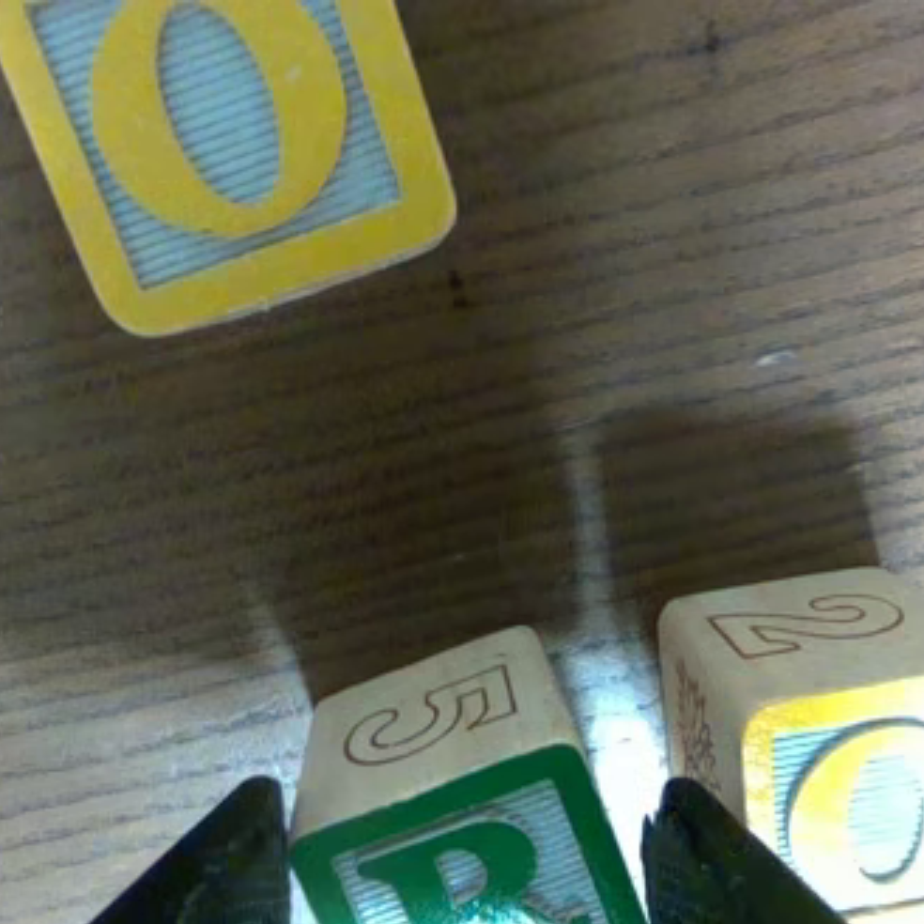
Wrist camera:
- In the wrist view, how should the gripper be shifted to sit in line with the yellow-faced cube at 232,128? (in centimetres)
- 1.7cm to the left / 6.8cm up.
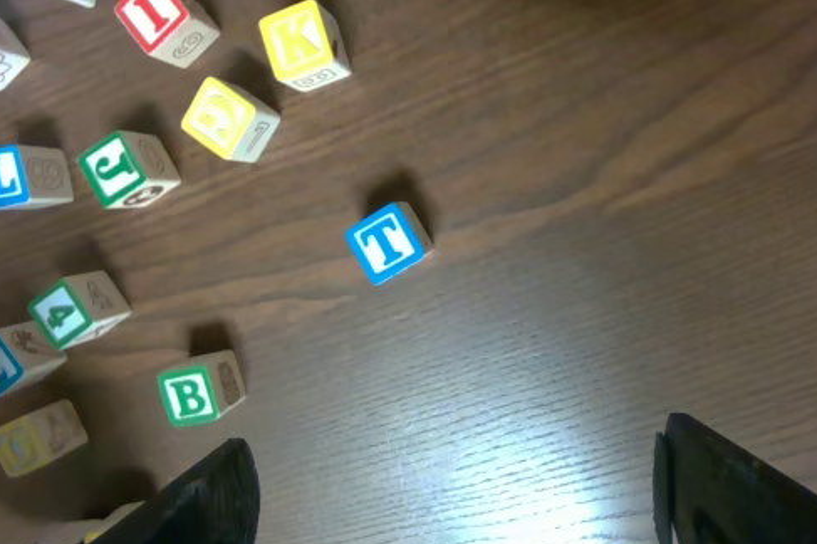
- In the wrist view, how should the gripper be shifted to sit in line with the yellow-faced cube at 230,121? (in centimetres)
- 10.4cm to the left / 2.8cm up.
